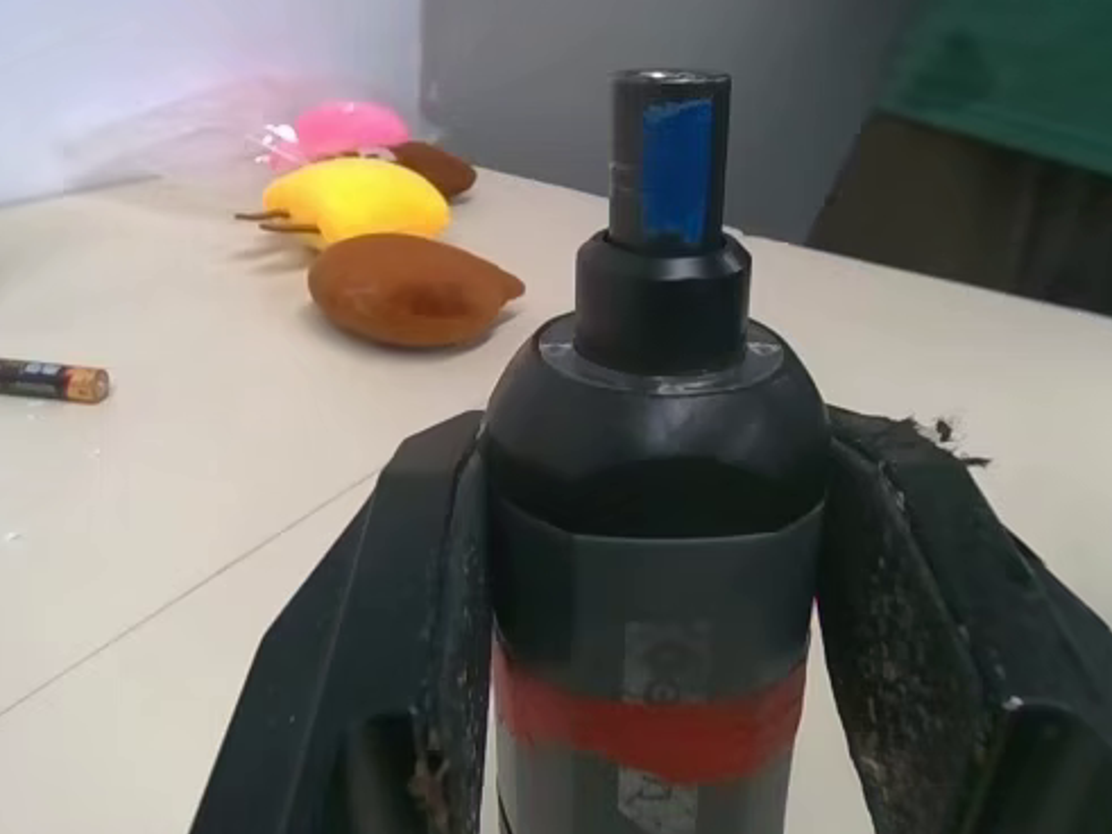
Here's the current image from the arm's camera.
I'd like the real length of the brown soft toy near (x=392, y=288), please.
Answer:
At its longest, the brown soft toy near (x=392, y=288) measures roughly 9.7 centimeters.
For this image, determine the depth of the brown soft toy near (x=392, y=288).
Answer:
The brown soft toy near (x=392, y=288) lies at roughly 42.6 centimeters from the camera.
